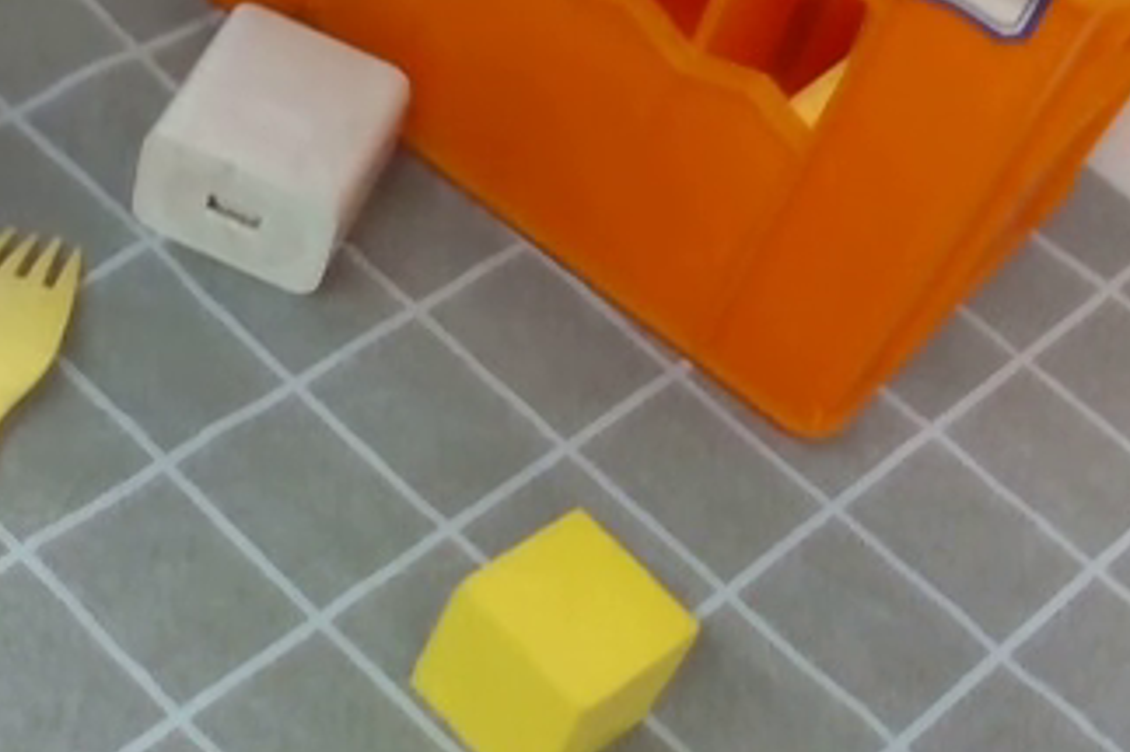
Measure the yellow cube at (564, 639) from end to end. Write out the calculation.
Real span ~ 4.8 cm
Edge pixels: (465, 739), (638, 566)
Span in pixels = sqrt((638 - 465)**2 + (739 - 566)**2) = 245 px
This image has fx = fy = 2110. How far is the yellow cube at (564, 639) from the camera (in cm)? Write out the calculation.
Depth = focal length * real span / span in pixels = 2110 * 4.8 / 245 = 41.3 cm
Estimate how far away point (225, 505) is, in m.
0.45
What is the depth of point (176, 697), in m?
0.42
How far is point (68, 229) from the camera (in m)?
0.48
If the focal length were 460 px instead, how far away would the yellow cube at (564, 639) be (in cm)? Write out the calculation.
Depth = focal length * real span / span in pixels = 460 * 4.8 / 245 = 9.0 cm
